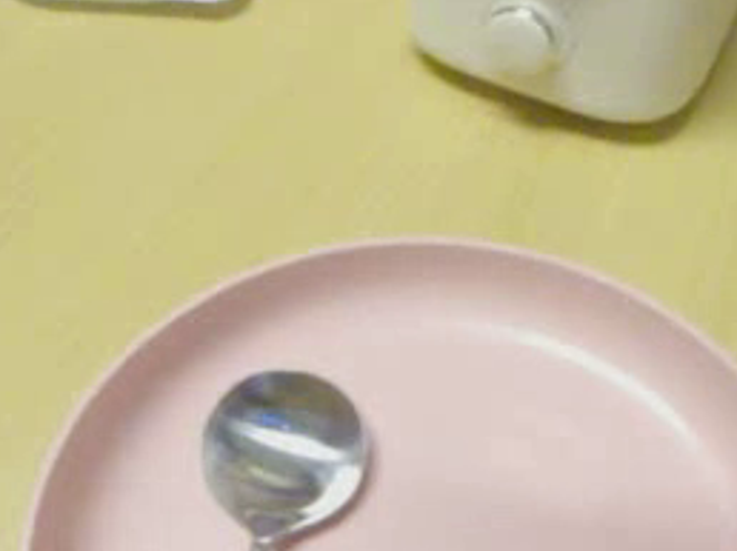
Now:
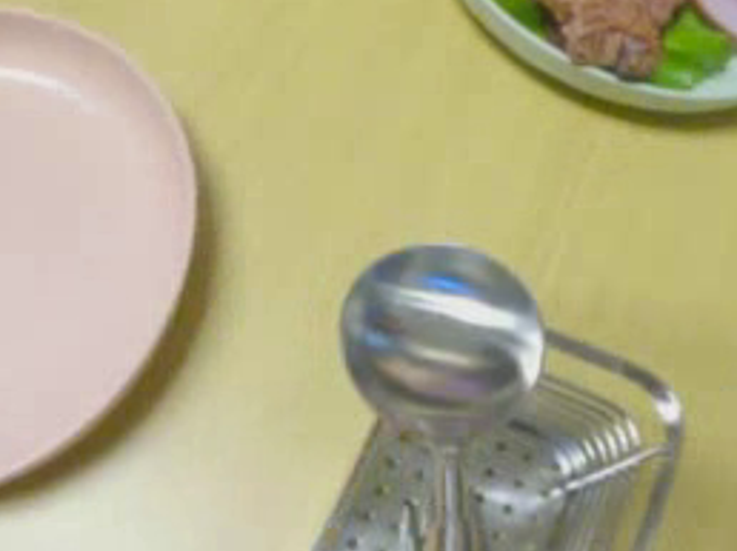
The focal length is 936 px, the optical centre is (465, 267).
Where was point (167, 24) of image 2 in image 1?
[633, 257]
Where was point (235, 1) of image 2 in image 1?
[698, 227]
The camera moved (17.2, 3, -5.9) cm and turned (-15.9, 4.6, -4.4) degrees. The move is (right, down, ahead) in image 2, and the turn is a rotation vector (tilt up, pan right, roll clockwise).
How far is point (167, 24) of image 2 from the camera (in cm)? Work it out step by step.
Same point in image 1: (633, 257)
Lens distortion: too large to triangulate
Depth ≈ 39.1 cm
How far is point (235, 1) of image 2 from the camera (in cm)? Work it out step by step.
Same point in image 1: (698, 227)
Lens distortion: too large to triangulate
Depth ≈ 40.3 cm
